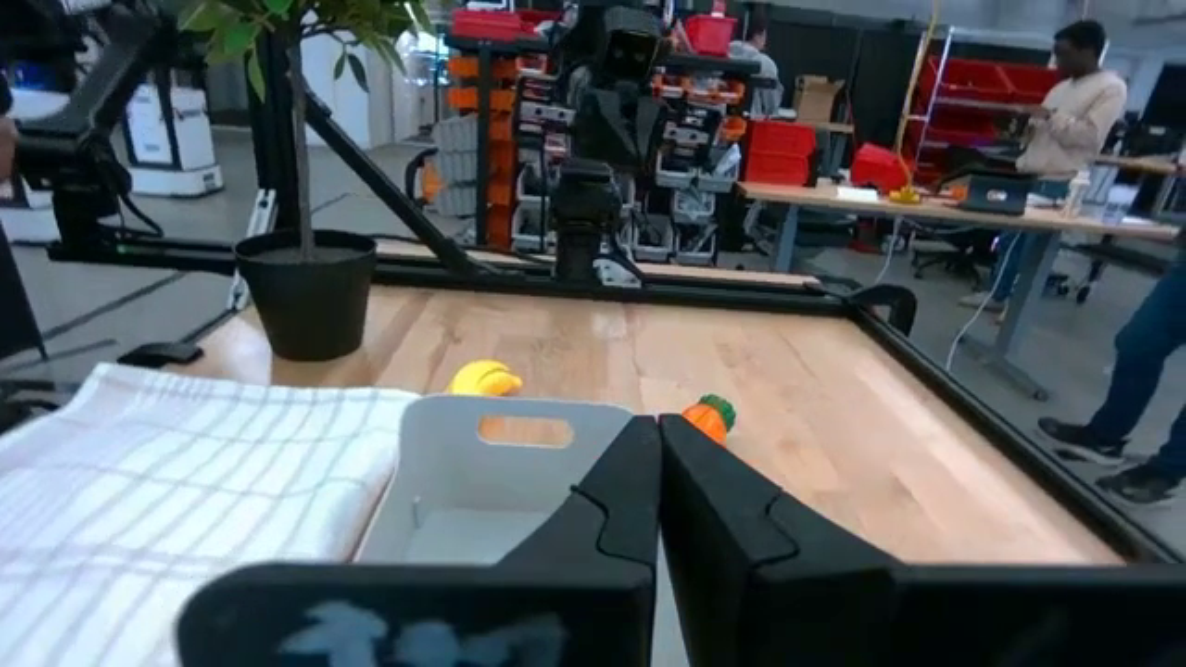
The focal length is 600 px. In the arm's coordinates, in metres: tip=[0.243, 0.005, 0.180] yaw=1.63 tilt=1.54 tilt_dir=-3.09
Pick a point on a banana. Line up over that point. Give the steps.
Banana: at (486, 378)
Where the gripper would land: below the image
Gap right in the image ≈ -0.083 m
Gap up in the image ≈ 0.333 m
Image right, in the arm's axes = (cos(yaw), sin(yaw)) = (cos(1.63), sin(1.63)) = (-0.059, 0.998)
Image up, in the arm's axes = (-sin(yaw), cos(yaw)) = (-0.998, -0.059)
Move = gap right × image right + gap up × image up = -0.083 × (-0.059, 0.998) + 0.333 × (-0.998, -0.059) = (-0.327, -0.102) m
Goal = tip + move = (0.243, 0.005) + (-0.327, -0.102) = (-0.084, -0.097) m
Length of the move = √((-0.327)² + (-0.102)²) = 0.343 m
Lined up already (within 0.02 m)? 0.343 ≥ 0.02, so no
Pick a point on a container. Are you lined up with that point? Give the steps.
Container: at (484, 484)
Where the gripper would land: below the image
Gap right in the image ≈ -0.065 m
Gap up in the image ≈ 0.212 m
Image right, in the arm's axes = (cos(yaw), sin(yaw)) = (cos(1.63), sin(1.63)) = (-0.059, 0.998)
Image up, in the arm's axes = (-sin(yaw), cos(yaw)) = (-0.998, -0.059)
Move = gap right × image right + gap up × image up = -0.065 × (-0.059, 0.998) + 0.212 × (-0.998, -0.059) = (-0.208, -0.077) m
Goal = tip + move = (0.243, 0.005) + (-0.208, -0.077) = (0.035, -0.072) m
Length of the move = √((-0.208)² + (-0.077)²) = 0.222 m
Lined up (within 0.02 m)? 0.222 ≥ 0.02, so no
